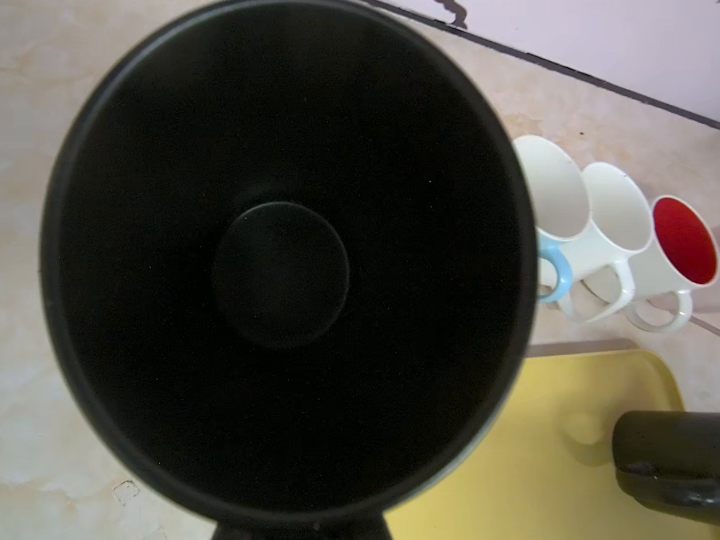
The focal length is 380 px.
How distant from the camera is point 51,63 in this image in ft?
0.877

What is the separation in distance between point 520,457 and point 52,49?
1.660ft

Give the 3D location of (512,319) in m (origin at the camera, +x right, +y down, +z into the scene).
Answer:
(0.025, 0.008, 0.073)

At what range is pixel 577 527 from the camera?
365 mm

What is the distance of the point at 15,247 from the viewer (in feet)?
0.746

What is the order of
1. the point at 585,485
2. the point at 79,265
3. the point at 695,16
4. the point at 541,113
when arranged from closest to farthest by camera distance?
the point at 79,265
the point at 585,485
the point at 541,113
the point at 695,16

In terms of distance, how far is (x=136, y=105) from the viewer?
67mm

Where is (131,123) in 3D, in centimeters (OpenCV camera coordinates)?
(-4.5, -2.7, 6.8)

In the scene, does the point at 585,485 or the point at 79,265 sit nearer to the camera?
the point at 79,265

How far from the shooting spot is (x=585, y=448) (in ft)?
1.287

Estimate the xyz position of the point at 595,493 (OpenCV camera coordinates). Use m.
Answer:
(0.198, 0.181, 0.383)

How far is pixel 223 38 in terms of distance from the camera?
2.86 inches

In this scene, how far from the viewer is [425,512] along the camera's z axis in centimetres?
30.9

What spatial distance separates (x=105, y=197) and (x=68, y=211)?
0.010m

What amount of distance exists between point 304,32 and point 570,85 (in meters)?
0.594

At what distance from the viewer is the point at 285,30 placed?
0.077m

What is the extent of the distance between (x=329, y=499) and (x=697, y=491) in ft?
1.208

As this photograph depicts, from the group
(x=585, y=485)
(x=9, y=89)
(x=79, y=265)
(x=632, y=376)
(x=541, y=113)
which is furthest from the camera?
(x=541, y=113)

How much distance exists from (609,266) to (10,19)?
1.777 feet

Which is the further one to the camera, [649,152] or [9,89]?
[649,152]

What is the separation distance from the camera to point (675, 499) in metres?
0.334

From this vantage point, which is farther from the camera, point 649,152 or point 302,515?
point 649,152

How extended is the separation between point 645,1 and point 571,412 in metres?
0.493
